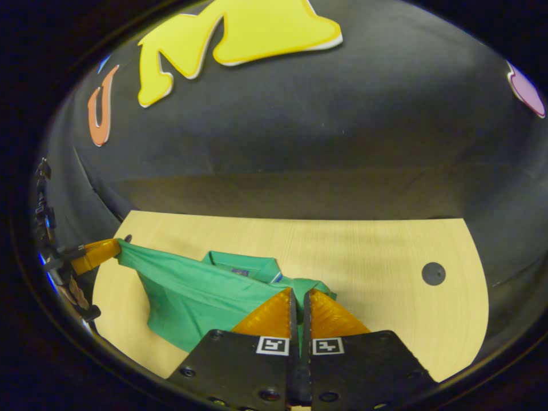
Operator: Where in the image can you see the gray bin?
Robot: gray bin not found
Operator: Point (205, 230) and point (326, 323): which is further from the camera?
Robot: point (205, 230)
Operator: How much farther from the camera is the counter at (370, 257) than point (361, 101)?
Robot: ~146 mm
Operator: Less than 200 mm between the lens and point (365, 220)? Answer yes or no.
Robot: no
Operator: Find the collar and give the pixel.
Robot: (245, 264)
